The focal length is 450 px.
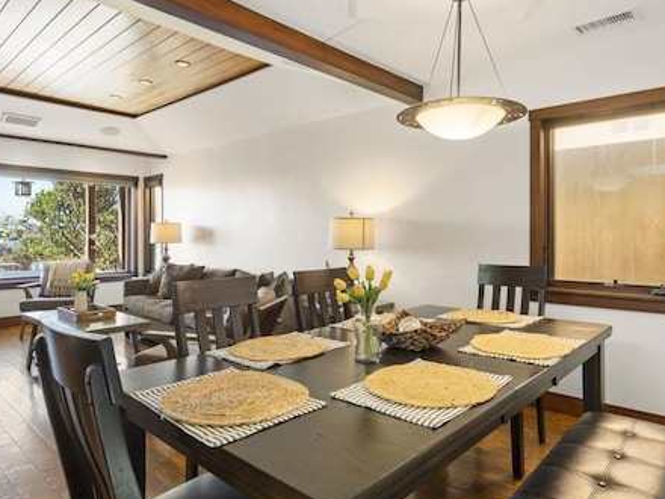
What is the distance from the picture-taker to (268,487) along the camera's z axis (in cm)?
92

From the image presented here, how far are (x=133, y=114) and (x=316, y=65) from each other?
396 cm

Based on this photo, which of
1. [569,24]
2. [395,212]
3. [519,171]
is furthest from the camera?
[395,212]

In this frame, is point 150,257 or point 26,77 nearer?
point 26,77

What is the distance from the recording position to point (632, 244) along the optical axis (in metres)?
2.93

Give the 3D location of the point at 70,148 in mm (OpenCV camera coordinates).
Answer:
(-3715, -1436, 6532)

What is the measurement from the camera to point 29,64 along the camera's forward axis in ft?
13.4

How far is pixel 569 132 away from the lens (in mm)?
3168

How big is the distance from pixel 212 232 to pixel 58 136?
244cm

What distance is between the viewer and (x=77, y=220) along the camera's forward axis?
693 cm

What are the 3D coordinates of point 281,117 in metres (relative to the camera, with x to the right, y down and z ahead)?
(-0.54, -1.44, 4.92)

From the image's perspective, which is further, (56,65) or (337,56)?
(56,65)

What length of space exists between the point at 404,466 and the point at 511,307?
1936 millimetres

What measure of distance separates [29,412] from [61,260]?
3295 millimetres

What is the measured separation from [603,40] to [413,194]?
1751mm

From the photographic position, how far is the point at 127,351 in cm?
489

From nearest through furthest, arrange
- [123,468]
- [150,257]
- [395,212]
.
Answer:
[123,468]
[395,212]
[150,257]

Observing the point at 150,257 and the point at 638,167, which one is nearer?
the point at 638,167

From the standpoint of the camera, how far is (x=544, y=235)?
10.5ft

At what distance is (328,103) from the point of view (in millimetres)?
4418

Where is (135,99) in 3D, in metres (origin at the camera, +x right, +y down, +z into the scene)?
(-2.29, -1.75, 5.31)

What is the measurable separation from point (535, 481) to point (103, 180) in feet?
23.2

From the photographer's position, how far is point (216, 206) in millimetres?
6139
